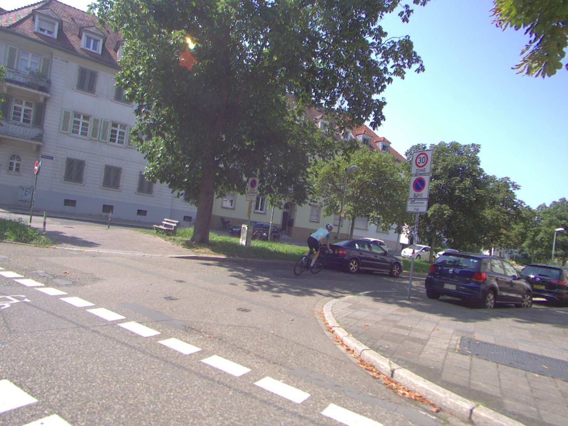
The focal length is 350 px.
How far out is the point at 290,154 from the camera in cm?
1769

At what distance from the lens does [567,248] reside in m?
39.7

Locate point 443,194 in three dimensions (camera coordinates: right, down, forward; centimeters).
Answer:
(1116, -122, 2474)

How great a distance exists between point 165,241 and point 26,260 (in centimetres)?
711

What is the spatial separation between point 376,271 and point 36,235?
40.8 ft

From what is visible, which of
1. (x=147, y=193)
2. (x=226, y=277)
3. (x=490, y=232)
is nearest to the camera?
(x=226, y=277)

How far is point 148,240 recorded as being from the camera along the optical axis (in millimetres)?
14542

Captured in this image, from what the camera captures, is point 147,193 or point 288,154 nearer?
point 288,154

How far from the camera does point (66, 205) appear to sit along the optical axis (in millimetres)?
25810

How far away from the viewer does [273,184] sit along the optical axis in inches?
679

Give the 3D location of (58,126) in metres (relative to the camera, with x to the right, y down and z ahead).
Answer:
(-16.24, -6.00, 25.17)

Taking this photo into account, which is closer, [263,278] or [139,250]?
[263,278]

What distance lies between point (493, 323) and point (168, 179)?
1286cm

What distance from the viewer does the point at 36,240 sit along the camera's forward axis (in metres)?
10.1

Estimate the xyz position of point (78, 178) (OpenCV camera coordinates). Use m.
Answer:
(-15.30, -2.49, 26.05)

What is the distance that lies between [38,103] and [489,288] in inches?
1144

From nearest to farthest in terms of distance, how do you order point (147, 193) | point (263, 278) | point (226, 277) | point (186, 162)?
point (226, 277)
point (263, 278)
point (186, 162)
point (147, 193)

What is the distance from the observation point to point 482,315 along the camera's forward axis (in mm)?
7909

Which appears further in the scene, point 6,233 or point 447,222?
point 447,222

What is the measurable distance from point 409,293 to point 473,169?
1814 cm

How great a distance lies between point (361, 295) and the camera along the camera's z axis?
9057mm

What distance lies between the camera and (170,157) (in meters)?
15.5

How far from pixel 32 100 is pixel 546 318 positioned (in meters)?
30.4
